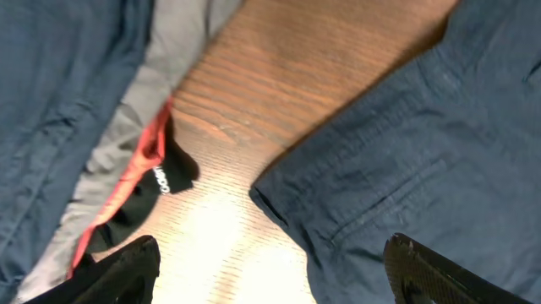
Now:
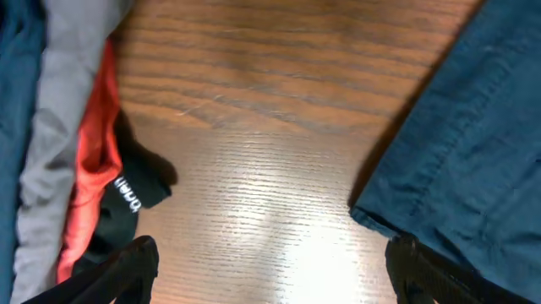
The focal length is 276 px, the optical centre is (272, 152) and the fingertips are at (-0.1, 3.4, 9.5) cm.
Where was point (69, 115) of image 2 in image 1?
[146, 112]
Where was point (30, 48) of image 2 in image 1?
[132, 62]
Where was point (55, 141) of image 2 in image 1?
[130, 129]
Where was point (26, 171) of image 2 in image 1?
[101, 146]
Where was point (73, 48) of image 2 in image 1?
[164, 70]
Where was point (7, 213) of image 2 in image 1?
[75, 174]
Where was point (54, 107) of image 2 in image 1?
[135, 105]
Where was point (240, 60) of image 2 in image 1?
[270, 101]
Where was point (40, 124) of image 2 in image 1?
[121, 114]
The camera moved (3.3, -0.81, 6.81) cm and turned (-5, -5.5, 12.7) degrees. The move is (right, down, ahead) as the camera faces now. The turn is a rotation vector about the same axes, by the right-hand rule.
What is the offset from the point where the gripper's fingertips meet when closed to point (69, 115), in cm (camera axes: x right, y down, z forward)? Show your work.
In image 1: (146, 112)
Lens distortion: small
With the camera's turn undone = (146, 112) rotated by (5, 5.5, -12.7) degrees = (167, 115)
Shift in x = 167 − 69 = 98 px
Pixels from centre = 167 − 272 = -105 px
Depth = (focal length × move right − pixels from centre × move ahead) / shift = (276 × 3.3 − (-105) × 6.81) / 98 = (910.8 − (-715.05)) / 98 = 1625.85 / 98 = 16.6 cm
Right of the camera ≈ -12.4 cm
Down from the camera ≈ -2.3 cm
From the fingertips = (right, down, depth) − fingertips = (-12.4, -2.3, 16.6) − (-0.1, 3.4, 9.5) = (-12.3, -5.7, 7.1) cm
Between the fingers? no
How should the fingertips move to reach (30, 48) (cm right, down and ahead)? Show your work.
In image 1: (132, 62)
Lens distortion: small
With the camera's turn undone = (132, 62) rotated by (5, 5.5, -12.7) degrees = (142, 70)
Shift in x = 142 − 30 = 112 px
Pixels from centre = 142 − 272 = -130 px
Depth = (focal length × move right − pixels from centre × move ahead) / shift = (276 × 3.3 − (-130) × 6.81) / 112 = (910.8 − (-885.3)) / 112 = 1796.1 / 112 = 16.0 cm
Right of the camera ≈ -14.3 cm
Down from the camera ≈ -6.2 cm
From the fingertips = (right, down, depth) − fingertips = (-14.3, -6.2, 16.0) − (-0.1, 3.4, 9.5) = (-14.2, -9.6, 6.5) cm
Between the fingers? no
